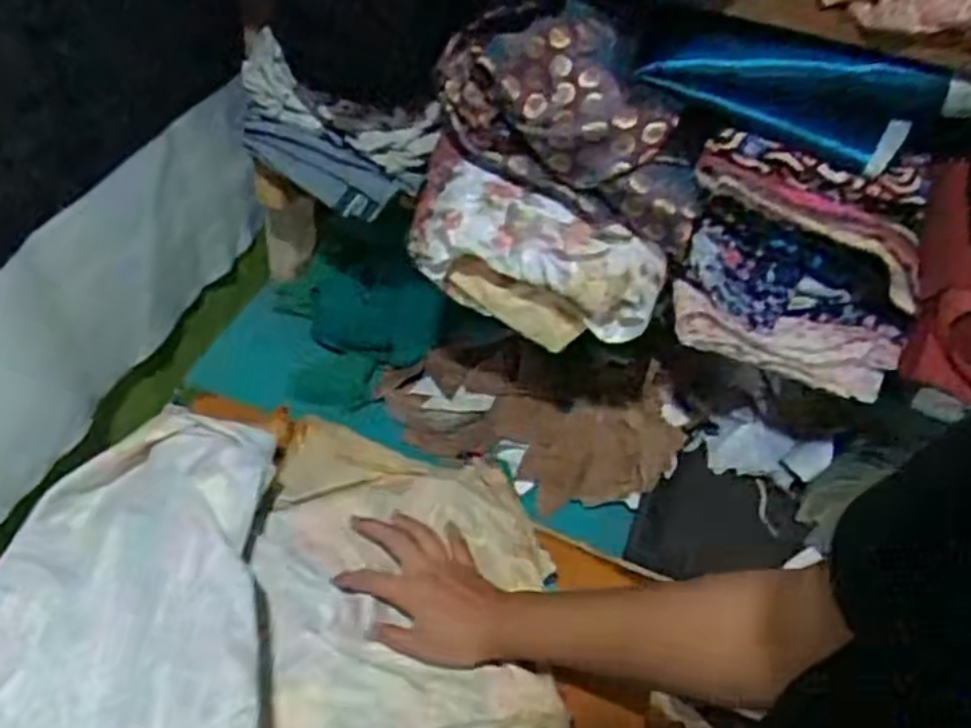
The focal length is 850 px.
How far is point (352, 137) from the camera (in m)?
0.76
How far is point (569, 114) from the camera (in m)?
0.61
